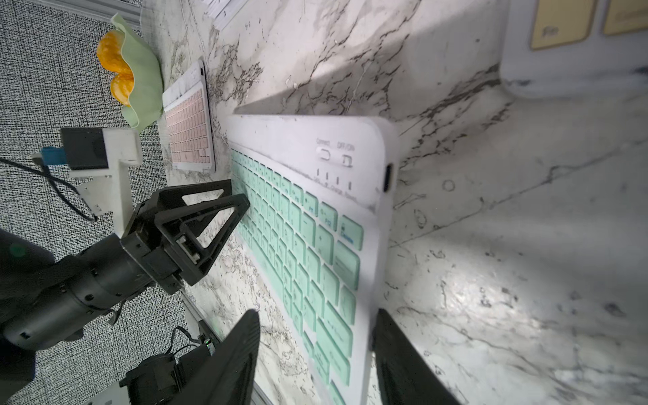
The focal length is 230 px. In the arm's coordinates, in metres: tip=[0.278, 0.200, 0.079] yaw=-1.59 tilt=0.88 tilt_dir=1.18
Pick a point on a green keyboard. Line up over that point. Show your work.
Green keyboard: pixel (302, 239)
Spot straight below the gripper: (338, 311)
Gap right in the image ≈ -0.035 m
Gap up in the image ≈ 0.020 m
Image right, in the arm's axes = (cos(yaw), sin(yaw)) = (cos(-1.59), sin(-1.59)) = (-0.019, -1.000)
Image up, in the arm's axes = (-sin(yaw), cos(yaw)) = (1.000, -0.019)
Move = gap right × image right + gap up × image up = -0.035 × (-0.019, -1.000) + 0.020 × (1.000, -0.019) = (0.021, 0.035) m
Goal = tip + move = (0.278, 0.200) + (0.021, 0.035) = (0.299, 0.235) m
Length of the move = √(0.021² + 0.035²) = 0.041 m
Lined up before moving (within 0.02 m)? 0.041 ≥ 0.02, so no
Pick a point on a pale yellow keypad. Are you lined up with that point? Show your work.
Pale yellow keypad: pixel (563, 17)
Spot straight below the gripper: (338, 311)
Gap right in the image ≈ 0.054 m
Gap up in the image ≈ 0.110 m
Image right, in the arm's axes = (cos(yaw), sin(yaw)) = (cos(-1.59), sin(-1.59)) = (-0.019, -1.000)
Image up, in the arm's axes = (-sin(yaw), cos(yaw)) = (1.000, -0.019)
Move = gap right × image right + gap up × image up = 0.054 × (-0.019, -1.000) + 0.110 × (1.000, -0.019) = (0.109, -0.056) m
Goal = tip + move = (0.278, 0.200) + (0.109, -0.056) = (0.387, 0.144) m
Length of the move = √(0.109² + (-0.056)²) = 0.123 m
Lined up (within 0.02 m)? 0.123 ≥ 0.02, so no
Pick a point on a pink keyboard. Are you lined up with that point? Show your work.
Pink keyboard: pixel (185, 117)
Spot straight below the gripper: (338, 311)
Gap right in the image ≈ -0.408 m
Gap up in the image ≈ 0.124 m
Image right, in the arm's axes = (cos(yaw), sin(yaw)) = (cos(-1.59), sin(-1.59)) = (-0.019, -1.000)
Image up, in the arm's axes = (-sin(yaw), cos(yaw)) = (1.000, -0.019)
Move = gap right × image right + gap up × image up = -0.408 × (-0.019, -1.000) + 0.124 × (1.000, -0.019) = (0.132, 0.406) m
Goal = tip + move = (0.278, 0.200) + (0.132, 0.406) = (0.410, 0.606) m
Length of the move = √(0.132² + 0.406²) = 0.427 m
Lined up (within 0.02 m)? 0.427 ≥ 0.02, so no
